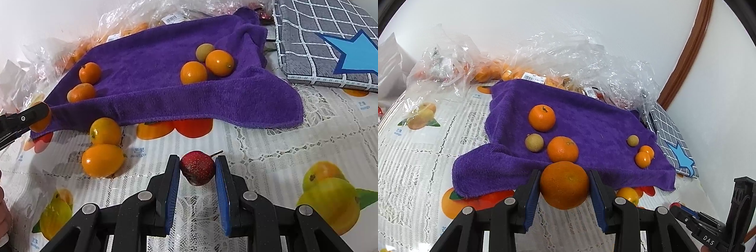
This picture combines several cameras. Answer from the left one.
### the small red fruit seen at (197,167) how wide
Roughly is fine. Write numbers in words.
twenty-two millimetres

### Say which is more distant from the camera: the small red fruit seen at (197,167) or the tablecloth seen at (283,149).
the tablecloth

